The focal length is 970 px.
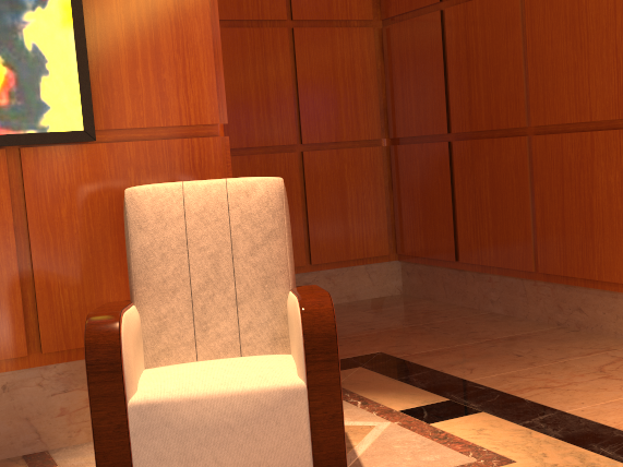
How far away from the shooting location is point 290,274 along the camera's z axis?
3.33 metres

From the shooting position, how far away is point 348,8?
21.2 feet

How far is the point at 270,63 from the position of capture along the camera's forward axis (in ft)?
20.5

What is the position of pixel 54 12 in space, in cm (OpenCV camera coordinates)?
(-91, -78, 352)

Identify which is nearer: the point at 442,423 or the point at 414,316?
the point at 442,423

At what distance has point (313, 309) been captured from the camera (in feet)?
9.61

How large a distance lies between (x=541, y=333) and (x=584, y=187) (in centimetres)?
81

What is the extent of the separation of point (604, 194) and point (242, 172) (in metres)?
2.44

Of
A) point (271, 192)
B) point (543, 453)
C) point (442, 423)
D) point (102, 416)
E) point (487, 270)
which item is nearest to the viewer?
point (102, 416)

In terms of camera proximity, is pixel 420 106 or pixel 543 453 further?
pixel 420 106

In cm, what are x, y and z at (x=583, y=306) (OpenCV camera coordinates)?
(143, 38, 500)

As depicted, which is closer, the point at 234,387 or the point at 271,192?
the point at 234,387

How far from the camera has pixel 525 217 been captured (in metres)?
5.30

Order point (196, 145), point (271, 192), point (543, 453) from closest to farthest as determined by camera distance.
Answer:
point (543, 453), point (271, 192), point (196, 145)

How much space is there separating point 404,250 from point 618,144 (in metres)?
2.27

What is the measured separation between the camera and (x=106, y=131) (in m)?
3.70

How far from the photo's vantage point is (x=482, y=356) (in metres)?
4.62

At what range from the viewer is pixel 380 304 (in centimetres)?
639

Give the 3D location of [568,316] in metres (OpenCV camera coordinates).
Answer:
(1.39, 0.45, 5.12)

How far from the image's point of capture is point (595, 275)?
4808 mm

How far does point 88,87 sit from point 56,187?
1.25 ft

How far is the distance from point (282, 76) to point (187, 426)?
3778 millimetres

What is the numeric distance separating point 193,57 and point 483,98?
228 centimetres
